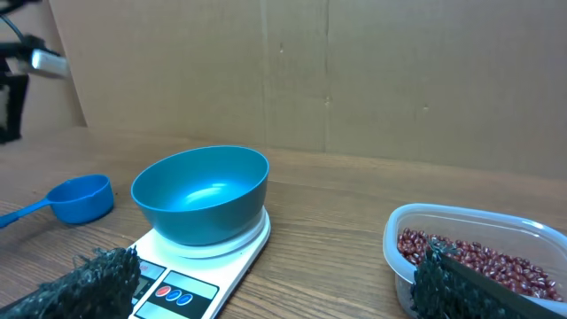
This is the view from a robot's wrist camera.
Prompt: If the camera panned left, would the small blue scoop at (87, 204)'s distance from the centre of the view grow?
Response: no

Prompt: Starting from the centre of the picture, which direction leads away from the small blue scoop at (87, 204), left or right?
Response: right

